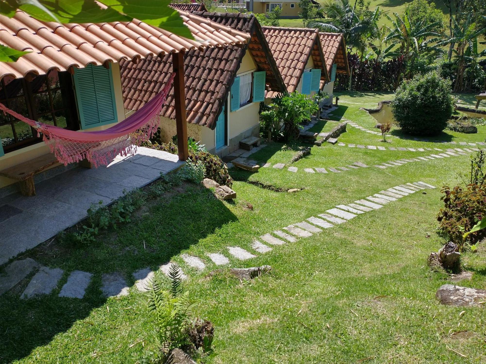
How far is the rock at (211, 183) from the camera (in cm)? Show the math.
Endpoints: (201, 181), (218, 186)
Physical span ≈ 34.8 cm
Span in pixels = √((218 - 201)² + (186 - 181)²) = 18 px
Focal length ≈ 380 px
Depth = focal length × physical span / span in pixels = 380 × 34.8 / 18 = 734.7 cm
